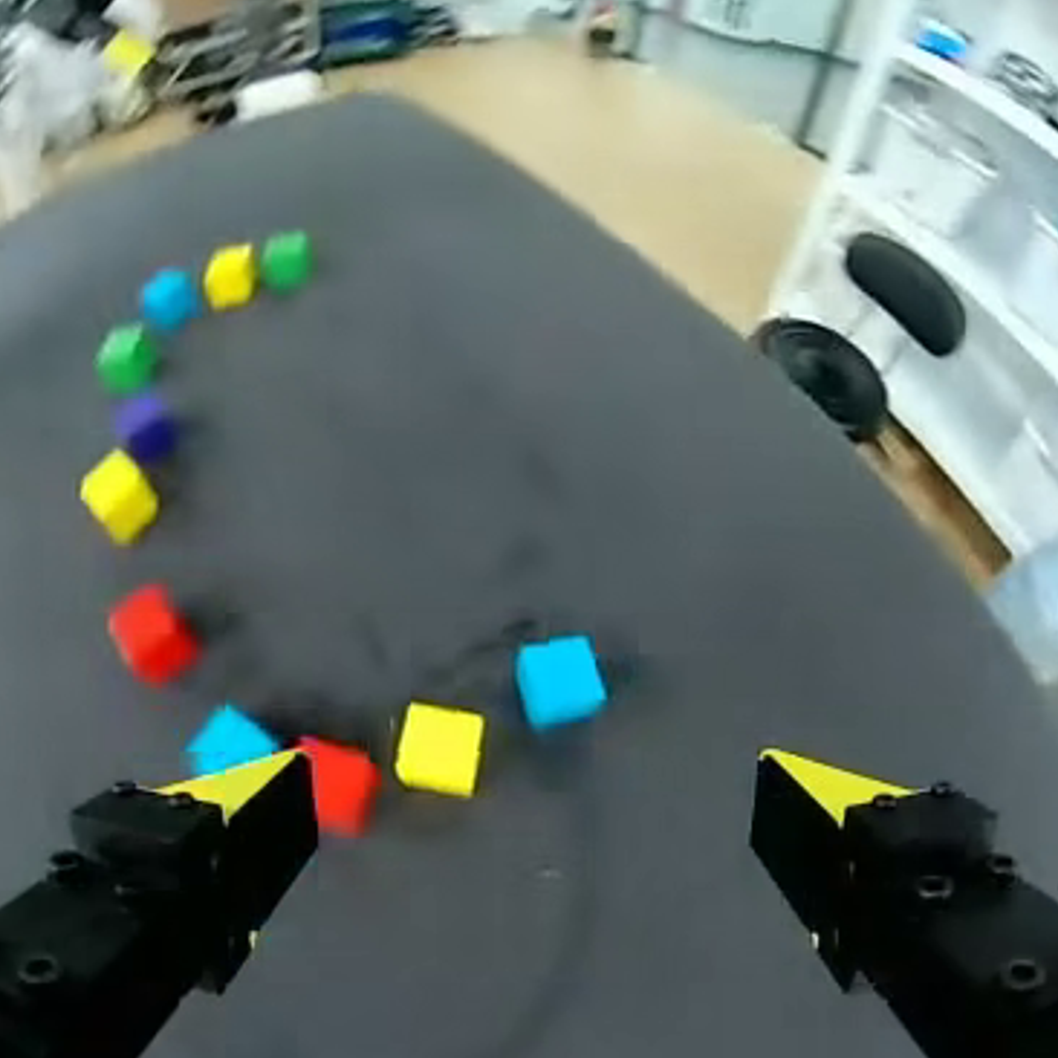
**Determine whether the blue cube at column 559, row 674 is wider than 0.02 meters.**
Yes

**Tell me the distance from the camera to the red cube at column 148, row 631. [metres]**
0.232 meters

